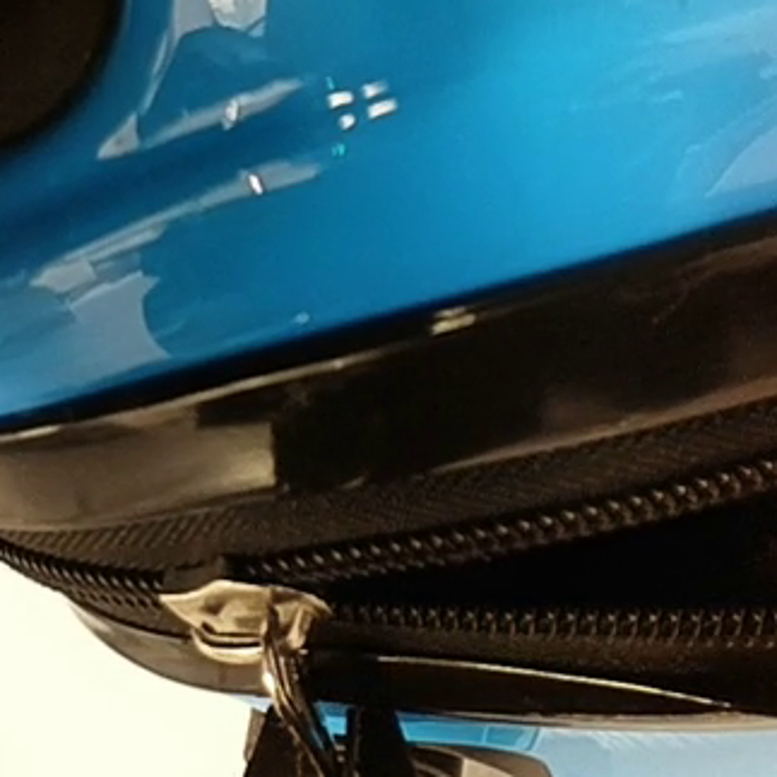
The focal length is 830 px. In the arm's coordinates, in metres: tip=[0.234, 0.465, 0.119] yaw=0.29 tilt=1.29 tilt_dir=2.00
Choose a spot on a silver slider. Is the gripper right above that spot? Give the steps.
Silver slider: pixel (220, 619)
Where the gripper would land: (336, 731)
Gap right in the picture ≈ -0.002 m
Gap up in the picture ≈ 0.007 m
Picture right, in the arm's axes = (cos(yaw), sin(yaw)) = (cos(0.29), sin(0.29)) = (0.958, 0.286)
Picture up, in the arm's axes = (-sin(yaw), cos(yaw)) = (-0.286, 0.958)
Move = gap right × picture right + gap up × picture up = -0.002 × (0.958, 0.286) + 0.007 × (-0.286, 0.958) = (-0.004, 0.006) m
Target = tip + move = (0.234, 0.465) + (-0.004, 0.006) = (0.230, 0.471) m
Length of the move = √((-0.004)² + 0.006²) = 0.007 m
Lined up (within 0.02 m)? 0.007 < 0.02, so yes
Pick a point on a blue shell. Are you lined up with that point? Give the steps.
Blue shell: pixel (549, 20)
Where the gripper would land: (336, 731)
Gap right in the picture ≈ 0.049 m
Gap up in the picture ≈ 0.023 m
Picture right, in the arm's axes = (cos(yaw), sin(yaw)) = (cos(0.29), sin(0.29)) = (0.958, 0.286)
Picture up, in the arm's axes = (-sin(yaw), cos(yaw)) = (-0.286, 0.958)
Move = gap right × picture right + gap up × picture up = 0.049 × (0.958, 0.286) + 0.023 × (-0.286, 0.958) = (0.040, 0.036) m
Target = tip + move = (0.234, 0.465) + (0.040, 0.036) = (0.274, 0.501) m
Length of the move = √(0.040² + 0.036²) = 0.054 m
Lined up (within 0.02 m)? 0.054 ≥ 0.02, so no
